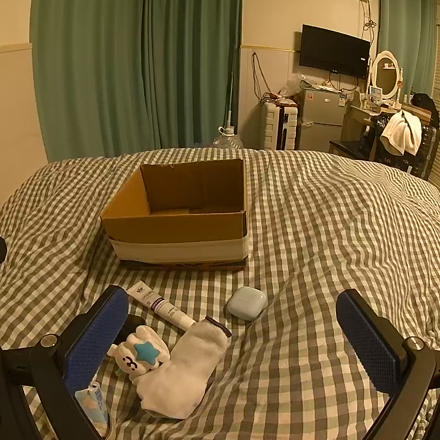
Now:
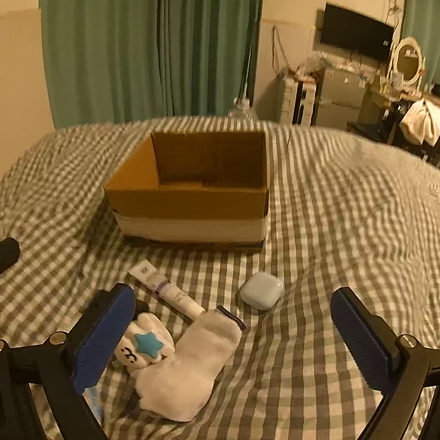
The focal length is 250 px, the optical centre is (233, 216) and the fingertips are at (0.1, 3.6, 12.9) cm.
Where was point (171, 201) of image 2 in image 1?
[161, 226]
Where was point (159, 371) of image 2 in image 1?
[157, 376]
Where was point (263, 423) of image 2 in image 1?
[244, 408]
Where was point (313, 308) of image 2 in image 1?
[290, 313]
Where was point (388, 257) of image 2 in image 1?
[361, 263]
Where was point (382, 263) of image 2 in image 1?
[355, 269]
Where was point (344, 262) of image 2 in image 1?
[319, 271]
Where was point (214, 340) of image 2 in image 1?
[202, 345]
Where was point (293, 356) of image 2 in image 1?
[271, 353]
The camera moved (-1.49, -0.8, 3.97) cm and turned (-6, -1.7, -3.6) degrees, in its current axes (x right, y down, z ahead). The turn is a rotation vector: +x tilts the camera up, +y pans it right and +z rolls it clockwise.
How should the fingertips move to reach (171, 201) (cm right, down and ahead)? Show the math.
In image 1: (161, 226)
Lens distortion: small
Corrected for the turn = (161, 226) rotated by (6, 1.7, 3.6) degrees = (169, 196)
Parallax in y = 196 - 201 = -5 px, too small to triangulate
Estimated depth ≈ 30.1 cm
Right of the camera ≈ -7.6 cm
Down from the camera ≈ -1.9 cm
Offset = (right, down, depth) - fingertips = (-7.6, -1.9, 30.1) - (0.1, 3.6, 12.9) = (-7.7, -5.5, 17.2) cm
Would the fingertips close on that exact spot? no
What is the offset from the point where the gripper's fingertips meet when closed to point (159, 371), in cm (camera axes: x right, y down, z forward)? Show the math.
In image 1: (157, 376)
Lens distortion: large, but it mostly cancels out here
Corrected for the turn = (157, 376) rotated by (6, 1.7, 3.6) degrees = (161, 336)
Parallax in y = 336 - 371 = -35 px
Pixels from centre = 336 - 216 = 120 px
Depth = (focal length · move down - pixels from centre · move ahead) / parallax = (250 · (-0.8) - 120 · 3.97) / (-35) = (-200 - 476.4) / (-35) = -676.4 / (-35) = 19.3 cm
Right of the camera ≈ -6.9 cm
Down from the camera ≈ 14.6 cm
Offset = (right, down, depth) - fingertips = (-6.9, 14.6, 19.3) - (0.1, 3.6, 12.9) = (-7.0, 11.0, 6.4) cm
Would the fingertips close on that exact spot? no
